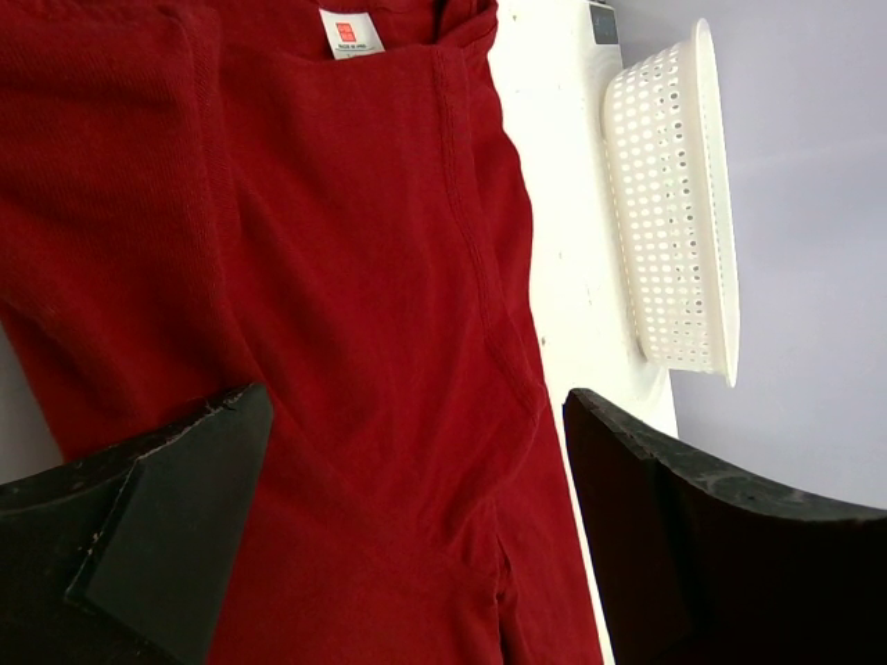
where's the white label relative to the fingertips? xyz in inches, axes x right, y down, z forward
[-0.9, -5.0, 1.8]
